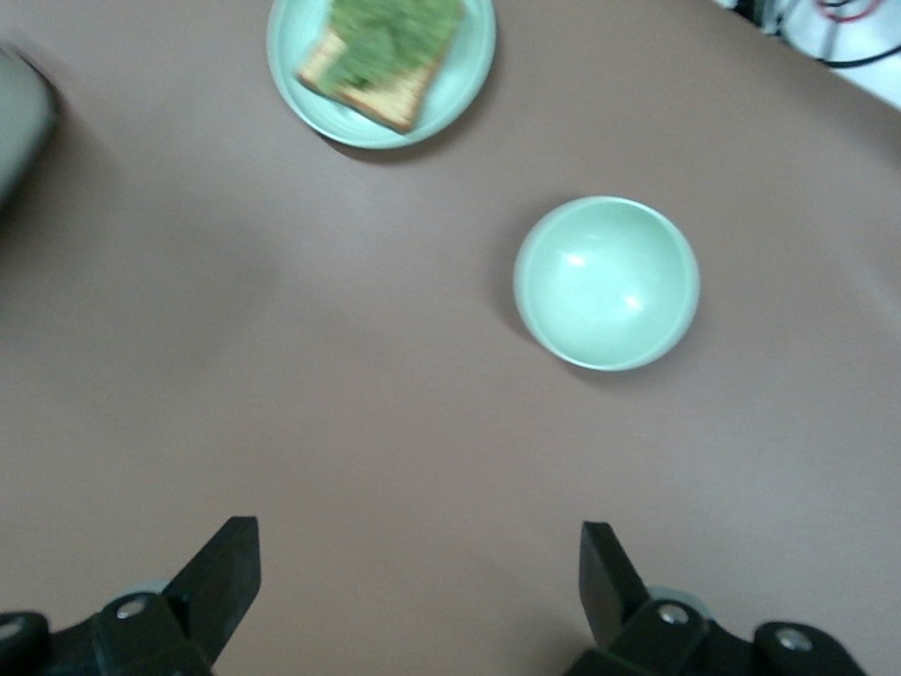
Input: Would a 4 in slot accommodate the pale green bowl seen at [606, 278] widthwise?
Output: No.
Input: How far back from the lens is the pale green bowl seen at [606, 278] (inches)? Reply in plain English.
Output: The range from the camera to the pale green bowl seen at [606, 278] is 18.4 in.
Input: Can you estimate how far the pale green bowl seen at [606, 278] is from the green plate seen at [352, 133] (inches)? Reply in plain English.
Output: The segment joining the green plate seen at [352, 133] and the pale green bowl seen at [606, 278] has a length of 10.3 in.
